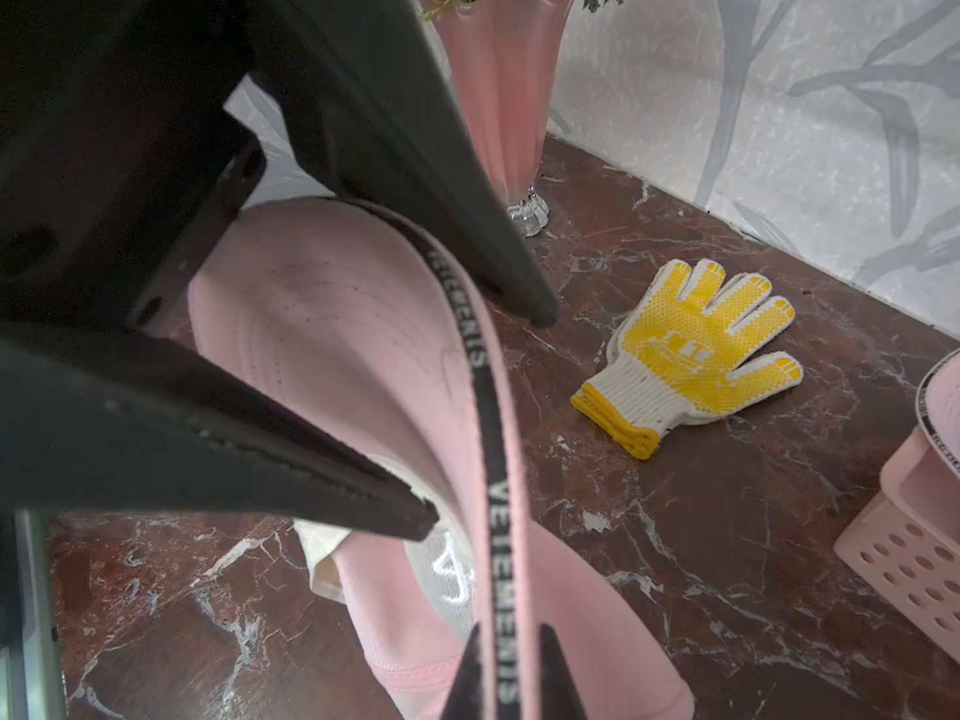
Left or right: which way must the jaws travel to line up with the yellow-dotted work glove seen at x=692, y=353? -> Right
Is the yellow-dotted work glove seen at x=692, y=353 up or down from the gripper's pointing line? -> Down
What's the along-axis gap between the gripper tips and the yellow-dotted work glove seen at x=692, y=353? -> 30.7 cm
